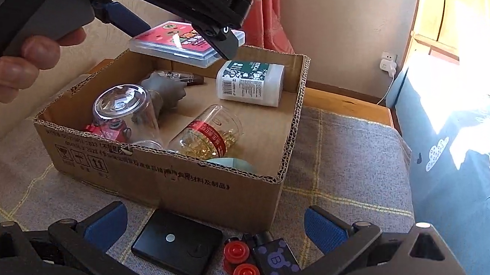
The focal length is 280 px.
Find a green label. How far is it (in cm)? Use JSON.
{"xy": [253, 71], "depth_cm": 34.6}
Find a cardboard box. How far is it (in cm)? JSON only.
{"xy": [193, 188], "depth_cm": 21.1}
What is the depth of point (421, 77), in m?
0.847
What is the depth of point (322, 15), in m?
1.173
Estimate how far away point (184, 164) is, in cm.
19.7
